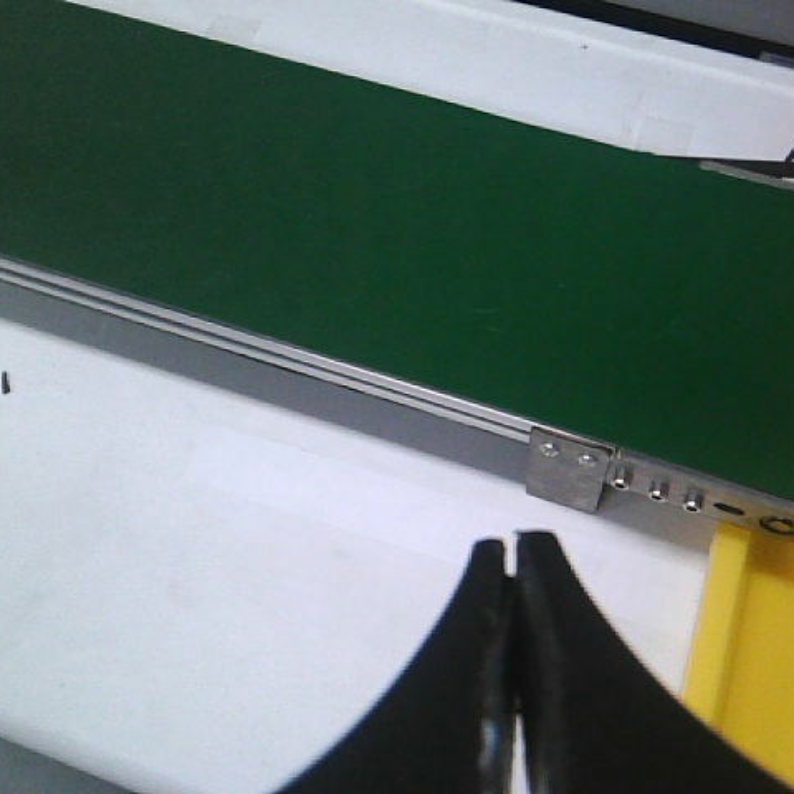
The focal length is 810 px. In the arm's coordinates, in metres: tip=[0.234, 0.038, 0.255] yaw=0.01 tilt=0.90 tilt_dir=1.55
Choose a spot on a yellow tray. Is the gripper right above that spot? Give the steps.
Yellow tray: pixel (779, 679)
Where the gripper would land: (506, 774)
Error right in the picture ≈ 0.114 m
Error up in the picture ≈ 0.034 m
Picture right, in the arm's axes = (cos(yaw), sin(yaw)) = (cos(0.01), sin(0.01)) = (1.000, 0.010)
Picture up, in the arm's axes = (-sin(yaw), cos(yaw)) = (-0.010, 1.000)
Move = error right × picture right + error up × picture up = 0.114 × (1.000, 0.010) + 0.034 × (-0.010, 1.000) = (0.114, 0.035) m
Goal = tip + move = (0.234, 0.038) + (0.114, 0.035) = (0.348, 0.073) m
Length of the move = √(0.114² + 0.035²) = 0.119 m
Lined up (within 0.02 m)? 0.119 ≥ 0.02, so no
